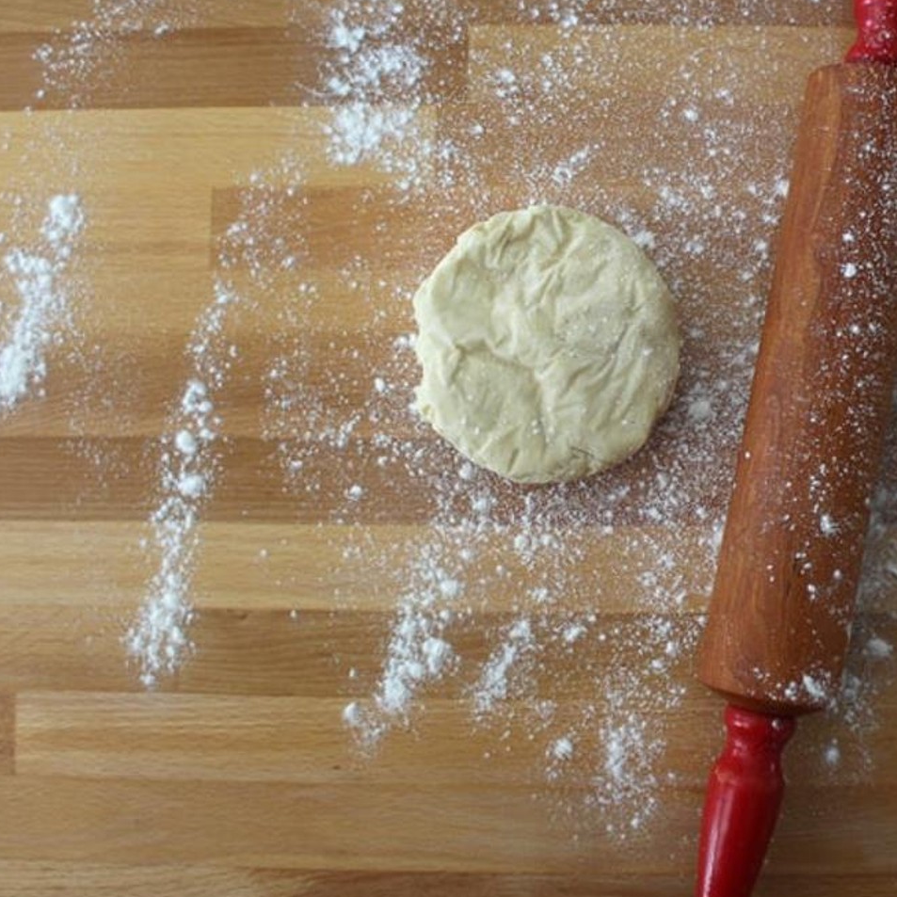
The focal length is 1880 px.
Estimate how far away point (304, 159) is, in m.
0.803
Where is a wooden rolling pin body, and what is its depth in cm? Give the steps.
Position in the image: (821, 388)
Edge pixels: (762, 706), (879, 64)
Size in pixels = sqrt((879 - 762)**2 + (706 - 64)**2) = 653 px
True size ~ 25.7 cm
Distance = focal length * true size / size in pixels = 1880 * 25.7 / 653 = 74.0 cm
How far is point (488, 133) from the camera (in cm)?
80.4
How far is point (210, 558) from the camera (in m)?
0.790
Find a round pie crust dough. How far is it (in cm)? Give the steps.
Position in the image: (544, 345)
Edge pixels: (536, 208), (554, 481)
Size in pixels = sqrt((554 - 536)**2 + (481 - 208)**2) = 274 px
True size ~ 11.2 cm
Distance = focal length * true size / size in pixels = 1880 * 11.2 / 274 = 76.8 cm
